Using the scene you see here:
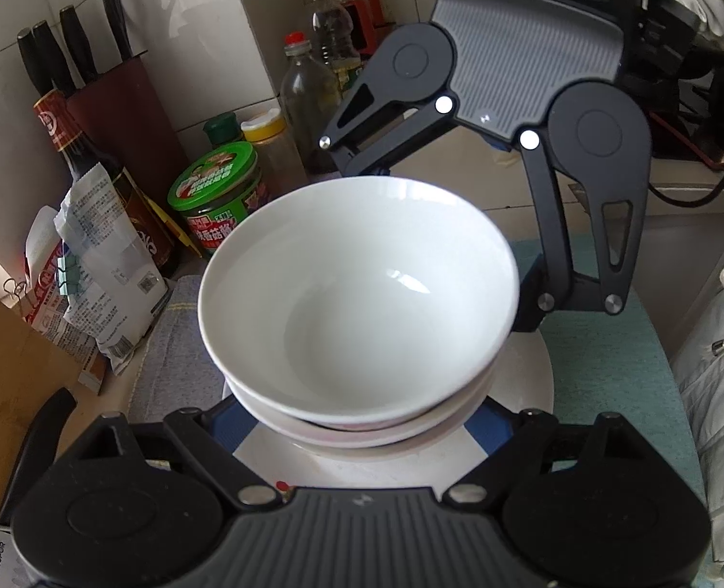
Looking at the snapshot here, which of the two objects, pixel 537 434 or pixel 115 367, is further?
pixel 115 367

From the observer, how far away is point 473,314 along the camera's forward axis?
0.419 feet

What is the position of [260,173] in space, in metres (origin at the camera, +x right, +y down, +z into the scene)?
(-0.103, -0.123, 0.342)

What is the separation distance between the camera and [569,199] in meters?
0.311

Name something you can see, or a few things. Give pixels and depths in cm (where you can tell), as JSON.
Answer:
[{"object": "cloth-covered worktop", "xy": [602, 362], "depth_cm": 19.9}, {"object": "white plate", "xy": [525, 367]}, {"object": "pale sleeve", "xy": [717, 367]}, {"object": "dark sauce bottle", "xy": [140, 216], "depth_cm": 30.4}, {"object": "green-lidded jar", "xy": [220, 196], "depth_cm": 30.6}]

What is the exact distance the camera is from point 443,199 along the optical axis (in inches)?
5.39

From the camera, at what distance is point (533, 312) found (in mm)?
132

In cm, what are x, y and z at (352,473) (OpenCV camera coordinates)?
(-0.5, 9.8, 17.8)

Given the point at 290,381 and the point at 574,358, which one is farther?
the point at 574,358

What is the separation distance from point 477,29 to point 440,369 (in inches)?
5.44

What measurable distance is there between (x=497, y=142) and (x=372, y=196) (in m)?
0.058

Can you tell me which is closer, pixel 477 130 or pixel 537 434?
pixel 537 434

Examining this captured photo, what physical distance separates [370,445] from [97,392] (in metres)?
0.321

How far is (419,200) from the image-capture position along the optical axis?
0.472 ft

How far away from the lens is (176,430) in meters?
0.083

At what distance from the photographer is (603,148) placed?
98 millimetres

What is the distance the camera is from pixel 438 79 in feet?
0.422

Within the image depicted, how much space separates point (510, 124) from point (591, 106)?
3.4 centimetres
